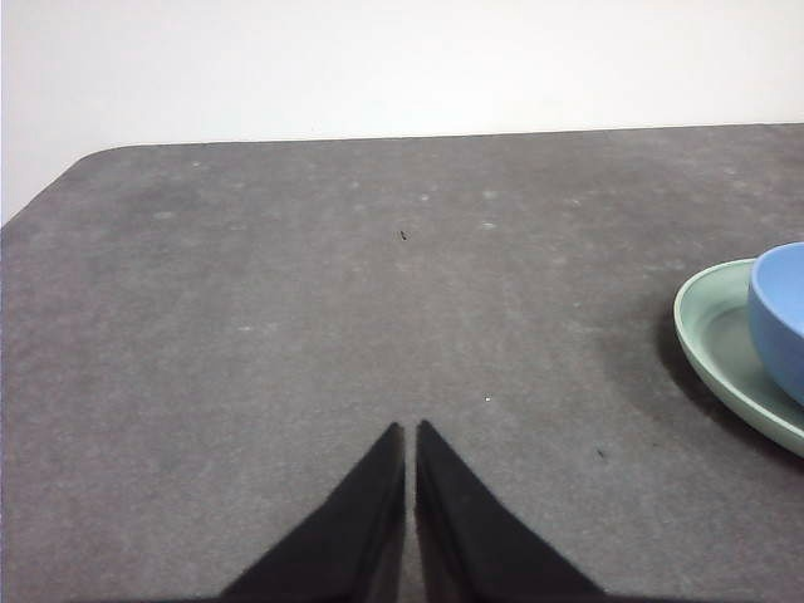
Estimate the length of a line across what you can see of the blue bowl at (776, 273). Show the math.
Physical size ~ 7.3 cm
Edges: (775, 248), (775, 381)
Size in the image = 381 - 248 = 133 px
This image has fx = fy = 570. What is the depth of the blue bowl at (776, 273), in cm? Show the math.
Distance from the camera = focal length * physical size / size in the image = 570 * 7.3 / 133 = 31.3 cm
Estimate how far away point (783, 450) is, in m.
0.28
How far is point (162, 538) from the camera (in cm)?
23.7
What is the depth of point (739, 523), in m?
0.24
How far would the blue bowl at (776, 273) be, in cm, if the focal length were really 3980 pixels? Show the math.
Distance from the camera = focal length * physical size / size in the image = 3980 * 7.3 / 133 = 218.5 cm
